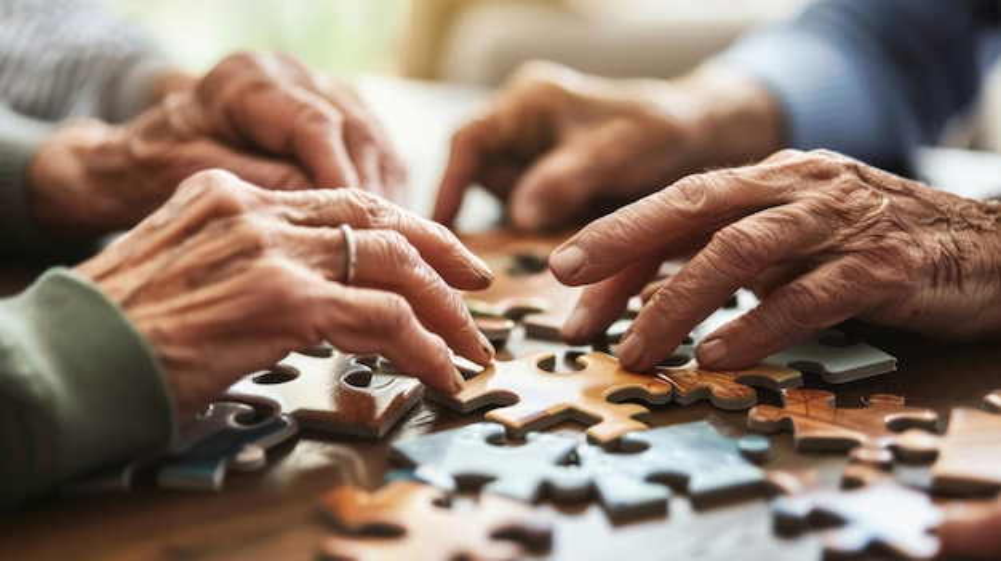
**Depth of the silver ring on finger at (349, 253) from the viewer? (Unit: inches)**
22 in

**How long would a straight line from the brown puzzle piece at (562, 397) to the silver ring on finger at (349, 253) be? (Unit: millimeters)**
95 mm

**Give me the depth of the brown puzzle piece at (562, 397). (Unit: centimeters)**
58 cm

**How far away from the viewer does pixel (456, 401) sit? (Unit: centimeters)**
58 cm

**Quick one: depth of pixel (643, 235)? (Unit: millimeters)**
620 mm

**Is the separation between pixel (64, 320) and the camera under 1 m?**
Yes

